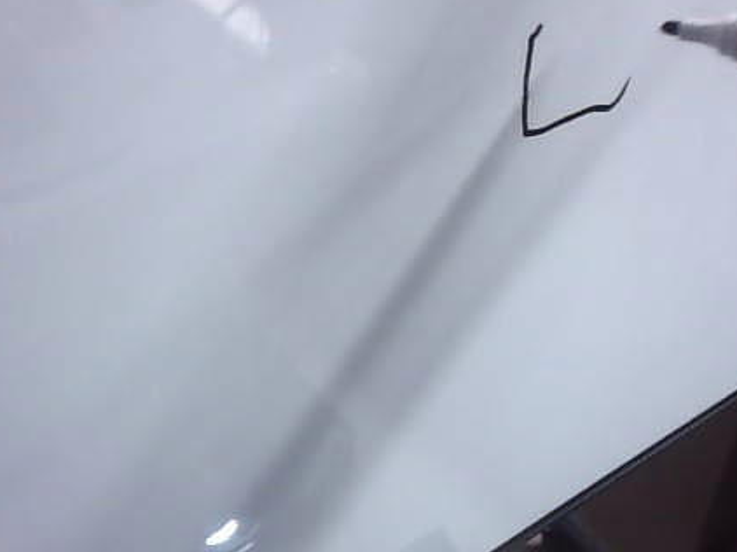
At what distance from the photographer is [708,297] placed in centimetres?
49.7

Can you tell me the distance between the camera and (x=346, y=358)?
1.104ft

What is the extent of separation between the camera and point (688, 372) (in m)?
0.54

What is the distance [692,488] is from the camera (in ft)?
4.37

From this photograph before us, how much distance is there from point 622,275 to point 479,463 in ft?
0.44

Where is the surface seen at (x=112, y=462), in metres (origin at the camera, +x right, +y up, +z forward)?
(-0.095, -0.069, 0.292)

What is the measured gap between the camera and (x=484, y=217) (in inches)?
13.30

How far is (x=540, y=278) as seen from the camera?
38.4cm

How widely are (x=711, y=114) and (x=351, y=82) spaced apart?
0.701 feet

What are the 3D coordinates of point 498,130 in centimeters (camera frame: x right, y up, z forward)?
(5.1, 5.7, 31.4)

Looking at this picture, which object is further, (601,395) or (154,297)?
(601,395)

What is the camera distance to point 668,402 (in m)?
0.55

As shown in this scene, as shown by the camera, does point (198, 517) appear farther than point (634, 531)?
No

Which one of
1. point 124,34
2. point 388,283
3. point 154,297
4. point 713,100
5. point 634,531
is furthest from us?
point 634,531

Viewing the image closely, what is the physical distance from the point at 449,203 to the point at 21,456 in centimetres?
18.2

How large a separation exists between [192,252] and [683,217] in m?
0.28

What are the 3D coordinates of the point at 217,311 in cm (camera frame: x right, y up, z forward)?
(-5.4, -1.3, 28.3)

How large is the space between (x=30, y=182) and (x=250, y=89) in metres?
0.07

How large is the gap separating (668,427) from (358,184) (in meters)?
0.39

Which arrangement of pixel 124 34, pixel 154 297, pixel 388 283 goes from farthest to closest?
pixel 388 283 → pixel 154 297 → pixel 124 34

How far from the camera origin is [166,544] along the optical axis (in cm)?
33.4

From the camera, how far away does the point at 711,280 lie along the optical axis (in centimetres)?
48.5

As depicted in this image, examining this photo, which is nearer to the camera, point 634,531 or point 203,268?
point 203,268
